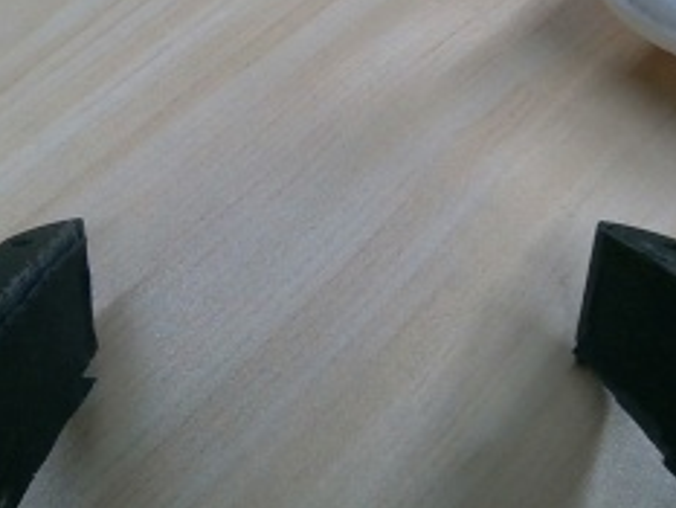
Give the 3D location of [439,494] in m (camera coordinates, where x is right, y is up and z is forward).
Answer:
(0.015, -0.037, 0.100)

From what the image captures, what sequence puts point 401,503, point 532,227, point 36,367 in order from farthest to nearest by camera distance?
point 532,227
point 401,503
point 36,367

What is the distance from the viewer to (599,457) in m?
0.105

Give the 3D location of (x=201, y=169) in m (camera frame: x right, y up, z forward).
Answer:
(-0.027, 0.016, 0.120)

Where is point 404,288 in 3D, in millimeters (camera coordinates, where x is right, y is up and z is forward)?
(11, -6, 113)

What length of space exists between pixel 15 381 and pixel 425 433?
63mm

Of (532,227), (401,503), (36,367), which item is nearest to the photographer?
(36,367)

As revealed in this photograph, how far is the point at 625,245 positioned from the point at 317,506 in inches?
2.28

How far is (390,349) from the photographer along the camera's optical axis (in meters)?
0.109

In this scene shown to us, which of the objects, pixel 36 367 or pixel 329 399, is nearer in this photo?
pixel 36 367

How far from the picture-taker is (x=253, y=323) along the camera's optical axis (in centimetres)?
10.8

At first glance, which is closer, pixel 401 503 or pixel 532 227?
pixel 401 503

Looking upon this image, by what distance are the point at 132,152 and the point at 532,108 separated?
0.268ft

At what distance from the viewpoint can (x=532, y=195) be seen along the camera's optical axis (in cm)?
12.3

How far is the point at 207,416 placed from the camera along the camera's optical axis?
102mm

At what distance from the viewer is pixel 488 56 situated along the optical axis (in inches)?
5.39

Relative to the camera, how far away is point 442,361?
10.9cm

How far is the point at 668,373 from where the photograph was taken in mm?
80

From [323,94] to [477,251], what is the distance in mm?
45

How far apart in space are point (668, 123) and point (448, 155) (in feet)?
0.154

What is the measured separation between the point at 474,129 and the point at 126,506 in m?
0.093

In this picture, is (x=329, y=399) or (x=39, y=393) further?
(x=329, y=399)

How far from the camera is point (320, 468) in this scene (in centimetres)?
10.0
